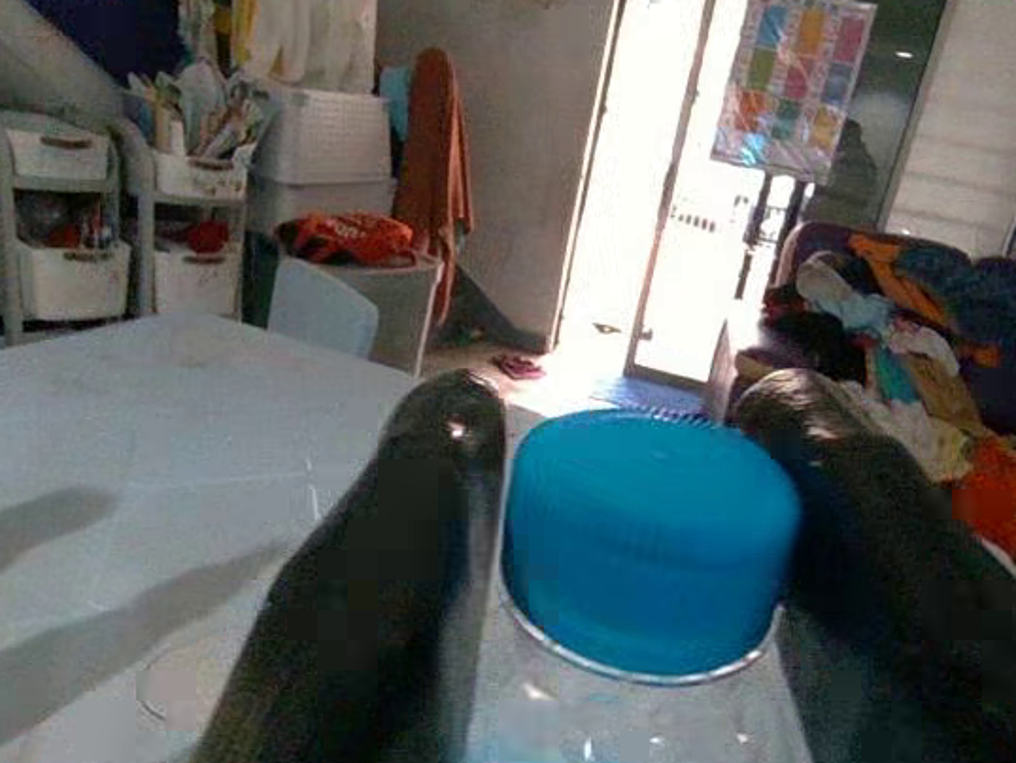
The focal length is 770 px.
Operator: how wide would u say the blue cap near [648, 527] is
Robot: I'd say 2.8cm.
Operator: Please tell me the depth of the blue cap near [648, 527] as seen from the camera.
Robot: Roughly 7.0cm.
